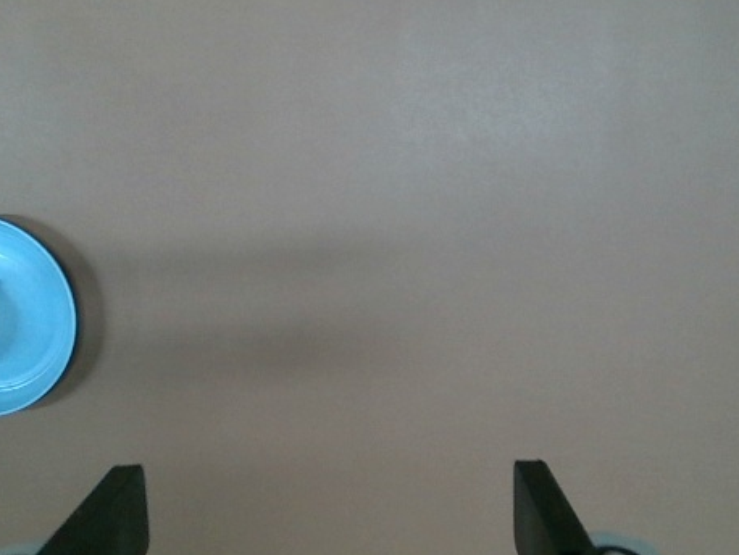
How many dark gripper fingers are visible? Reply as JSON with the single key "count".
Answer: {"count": 2}
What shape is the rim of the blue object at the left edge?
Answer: Its rim is round, though part of it is out of view.
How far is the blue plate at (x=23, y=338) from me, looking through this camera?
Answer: 62.2 cm.
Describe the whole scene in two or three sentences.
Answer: A mostly bare, plain greyish-brown surface is seen from above, with soft shadows across it. A blue, round dish is partly cut off by the left edge. Two dark gripper fingers reach in from the bottom of the photo.
